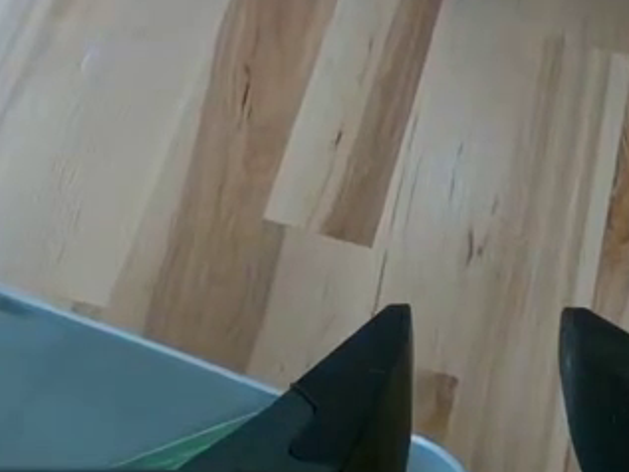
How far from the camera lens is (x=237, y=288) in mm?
252

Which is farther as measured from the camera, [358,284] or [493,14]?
[493,14]

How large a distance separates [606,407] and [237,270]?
0.611ft

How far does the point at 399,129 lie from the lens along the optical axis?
26.3cm

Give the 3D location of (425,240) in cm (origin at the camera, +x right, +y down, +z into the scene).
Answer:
(4.4, 0.2, 24.9)

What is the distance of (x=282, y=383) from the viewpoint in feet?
0.788

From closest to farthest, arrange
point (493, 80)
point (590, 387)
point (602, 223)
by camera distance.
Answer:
point (590, 387) → point (602, 223) → point (493, 80)

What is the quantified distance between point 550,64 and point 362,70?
8.1cm

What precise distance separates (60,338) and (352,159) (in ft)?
0.409

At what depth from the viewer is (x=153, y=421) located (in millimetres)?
239

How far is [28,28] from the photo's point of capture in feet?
0.960

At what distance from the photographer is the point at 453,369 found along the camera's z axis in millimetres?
234

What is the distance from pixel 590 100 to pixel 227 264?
0.538ft

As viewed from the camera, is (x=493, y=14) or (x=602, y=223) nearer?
(x=602, y=223)

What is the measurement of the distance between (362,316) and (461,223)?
0.053m

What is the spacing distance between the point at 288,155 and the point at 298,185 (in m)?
0.013

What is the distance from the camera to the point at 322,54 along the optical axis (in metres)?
0.276

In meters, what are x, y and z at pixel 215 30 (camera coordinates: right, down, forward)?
(-0.040, -0.087, 0.284)

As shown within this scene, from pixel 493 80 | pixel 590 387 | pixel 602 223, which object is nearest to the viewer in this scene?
pixel 590 387

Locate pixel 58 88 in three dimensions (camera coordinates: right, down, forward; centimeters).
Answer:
(-10.1, -6.0, 28.3)

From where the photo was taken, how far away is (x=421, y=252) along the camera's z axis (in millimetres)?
248

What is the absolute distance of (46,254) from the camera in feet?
0.863

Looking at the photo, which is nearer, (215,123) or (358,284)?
(358,284)
